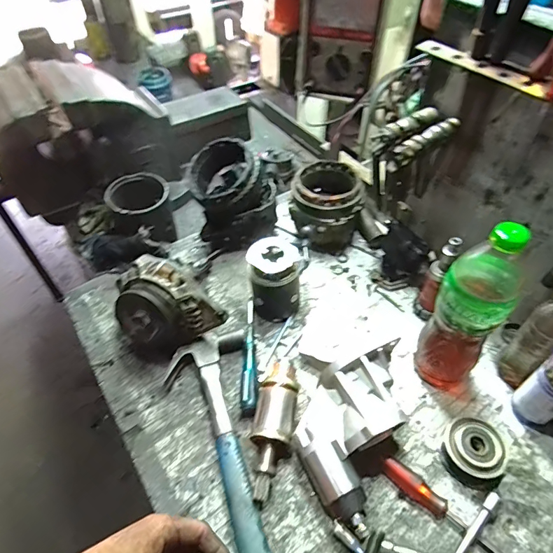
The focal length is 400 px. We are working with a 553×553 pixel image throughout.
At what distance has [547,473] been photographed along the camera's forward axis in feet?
1.64

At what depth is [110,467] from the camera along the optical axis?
1.42 meters

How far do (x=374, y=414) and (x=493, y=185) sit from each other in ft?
1.18

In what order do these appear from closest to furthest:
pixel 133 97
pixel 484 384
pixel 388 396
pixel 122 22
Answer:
pixel 388 396 → pixel 484 384 → pixel 133 97 → pixel 122 22

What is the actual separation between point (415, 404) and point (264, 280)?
0.915ft

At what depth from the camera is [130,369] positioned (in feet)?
1.99

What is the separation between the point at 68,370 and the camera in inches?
61.85

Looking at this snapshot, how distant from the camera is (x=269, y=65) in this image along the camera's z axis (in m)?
1.75

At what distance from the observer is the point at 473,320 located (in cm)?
44.4

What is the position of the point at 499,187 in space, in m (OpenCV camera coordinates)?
(0.310, -0.124, 0.553)

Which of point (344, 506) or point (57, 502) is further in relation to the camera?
point (57, 502)

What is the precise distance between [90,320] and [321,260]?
41.7 cm

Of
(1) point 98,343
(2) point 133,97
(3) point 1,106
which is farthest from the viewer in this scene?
(2) point 133,97

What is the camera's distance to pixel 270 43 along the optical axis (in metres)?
1.68

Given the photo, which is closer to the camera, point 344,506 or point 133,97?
point 344,506

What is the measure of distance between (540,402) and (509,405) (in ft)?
0.19

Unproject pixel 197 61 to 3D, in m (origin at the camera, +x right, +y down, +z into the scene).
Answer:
(-0.236, -0.645, 1.192)

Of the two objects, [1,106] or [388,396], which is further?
[1,106]

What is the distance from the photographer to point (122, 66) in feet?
4.55

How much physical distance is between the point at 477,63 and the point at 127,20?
117.2 centimetres

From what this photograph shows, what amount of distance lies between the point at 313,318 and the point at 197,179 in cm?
32.4

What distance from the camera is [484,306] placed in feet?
1.42

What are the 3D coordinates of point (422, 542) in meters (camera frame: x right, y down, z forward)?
(0.167, 0.304, 0.454)
